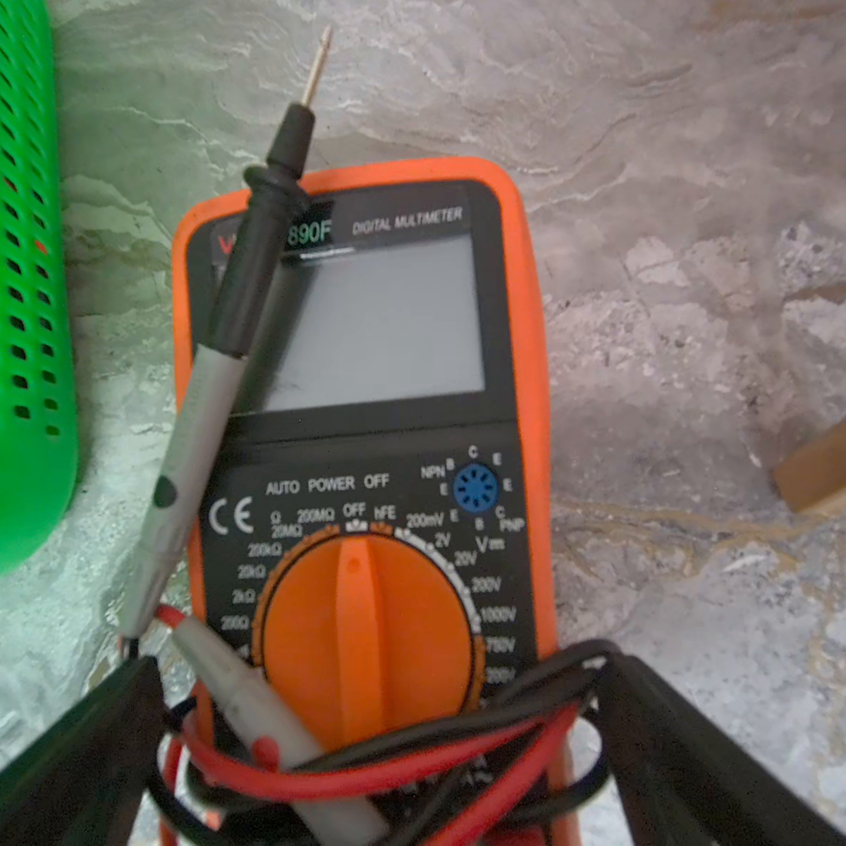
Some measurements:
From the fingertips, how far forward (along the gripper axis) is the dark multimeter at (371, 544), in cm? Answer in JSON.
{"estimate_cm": 0.8}

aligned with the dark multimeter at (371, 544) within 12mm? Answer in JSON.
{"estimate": false}

